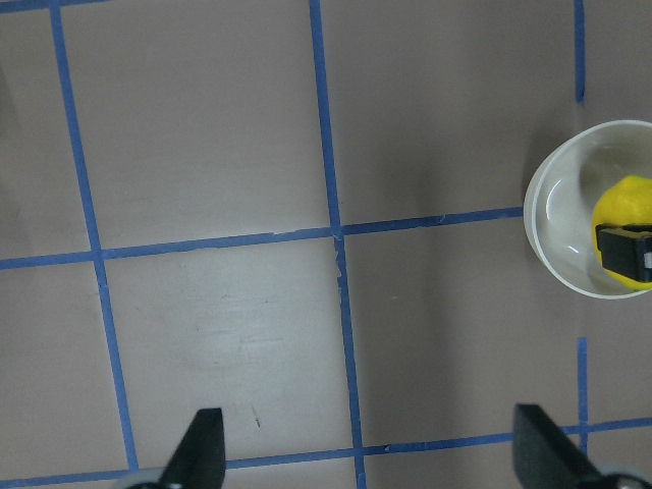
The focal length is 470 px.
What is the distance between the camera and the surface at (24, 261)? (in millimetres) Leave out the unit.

473

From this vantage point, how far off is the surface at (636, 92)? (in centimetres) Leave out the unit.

45.0

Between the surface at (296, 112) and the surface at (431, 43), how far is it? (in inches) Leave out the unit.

5.6

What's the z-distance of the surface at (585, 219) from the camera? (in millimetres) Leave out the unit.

466

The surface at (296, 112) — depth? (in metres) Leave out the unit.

0.451

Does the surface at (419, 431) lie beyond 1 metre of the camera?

no

